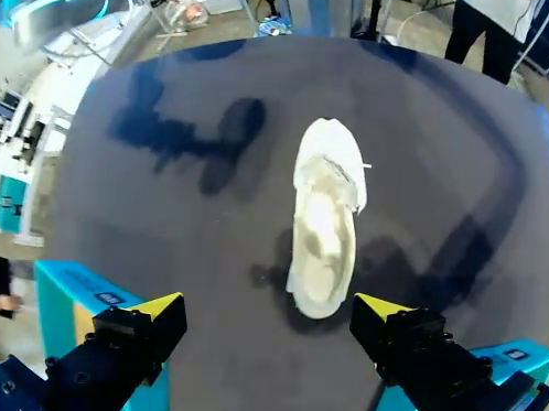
**Question:** Tell me the distance from the viewpoint to the shoe located at (322, 220). Measure in millimetres.
**Answer:** 264 mm

**Question:** Is the breadth of the shoe located at (322, 220) smaller than 170 mm?
**Answer:** yep

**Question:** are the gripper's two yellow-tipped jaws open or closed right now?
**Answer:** wide open

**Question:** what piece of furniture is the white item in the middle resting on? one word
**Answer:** table

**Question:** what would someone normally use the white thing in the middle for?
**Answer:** it's worn on a foot to cover and protect it.

